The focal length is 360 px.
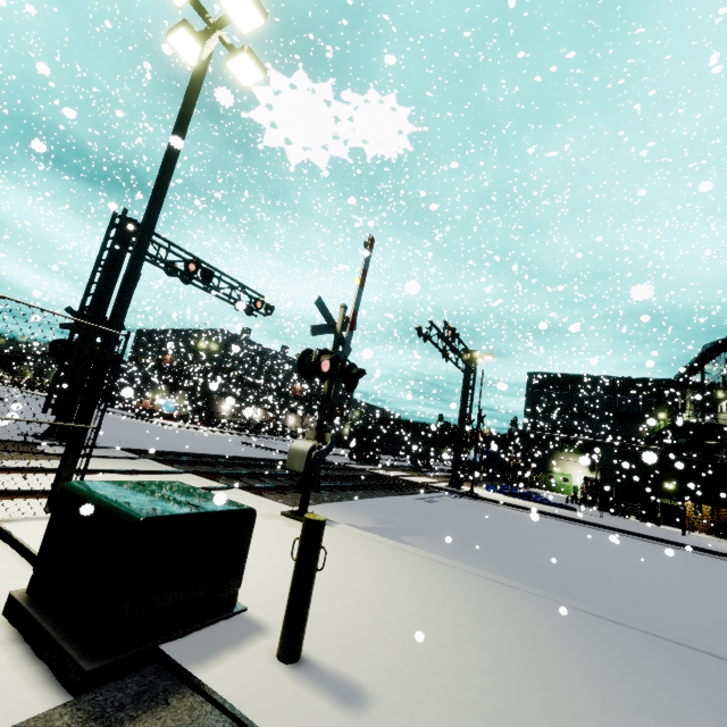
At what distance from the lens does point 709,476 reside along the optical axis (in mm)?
26594

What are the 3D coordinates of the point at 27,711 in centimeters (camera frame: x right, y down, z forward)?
(-218, 226, 236)

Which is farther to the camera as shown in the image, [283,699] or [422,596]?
[422,596]

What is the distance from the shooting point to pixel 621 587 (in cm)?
830

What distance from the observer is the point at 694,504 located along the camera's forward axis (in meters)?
24.9

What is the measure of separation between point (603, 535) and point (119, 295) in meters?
20.1

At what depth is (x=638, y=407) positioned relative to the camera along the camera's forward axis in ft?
140

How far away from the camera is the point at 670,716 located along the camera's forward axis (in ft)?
10.8

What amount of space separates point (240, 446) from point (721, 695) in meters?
28.3

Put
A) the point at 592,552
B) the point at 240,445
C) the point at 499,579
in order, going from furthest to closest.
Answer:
the point at 240,445 > the point at 592,552 > the point at 499,579

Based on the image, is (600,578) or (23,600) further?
(600,578)

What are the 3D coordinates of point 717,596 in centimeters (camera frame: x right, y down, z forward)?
(884, 583, 908)

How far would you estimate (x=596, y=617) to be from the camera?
17.8ft

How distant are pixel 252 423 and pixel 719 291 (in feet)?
178

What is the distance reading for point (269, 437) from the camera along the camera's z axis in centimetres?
5106

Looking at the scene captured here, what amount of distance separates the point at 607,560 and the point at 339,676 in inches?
455

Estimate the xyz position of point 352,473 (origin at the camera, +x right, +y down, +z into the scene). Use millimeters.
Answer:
(-676, 6870, 22781)

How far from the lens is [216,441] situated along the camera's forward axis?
29.8 m

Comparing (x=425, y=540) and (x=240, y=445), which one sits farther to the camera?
(x=240, y=445)

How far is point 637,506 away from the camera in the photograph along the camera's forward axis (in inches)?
1058

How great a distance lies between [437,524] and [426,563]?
5785 mm

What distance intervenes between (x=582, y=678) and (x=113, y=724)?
4116 mm

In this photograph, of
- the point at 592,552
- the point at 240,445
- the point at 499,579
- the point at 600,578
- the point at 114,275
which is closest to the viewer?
the point at 499,579
